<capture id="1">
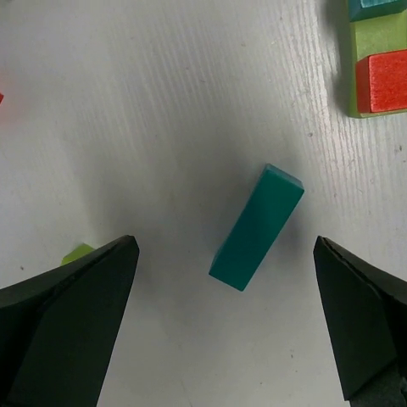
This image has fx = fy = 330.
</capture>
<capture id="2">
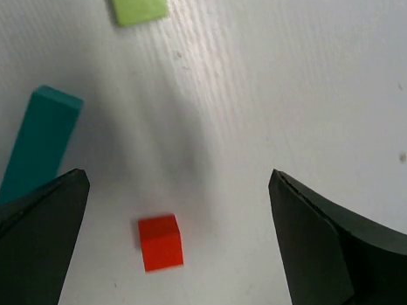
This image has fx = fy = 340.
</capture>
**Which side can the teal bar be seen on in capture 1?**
right

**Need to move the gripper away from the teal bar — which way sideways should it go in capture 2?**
right

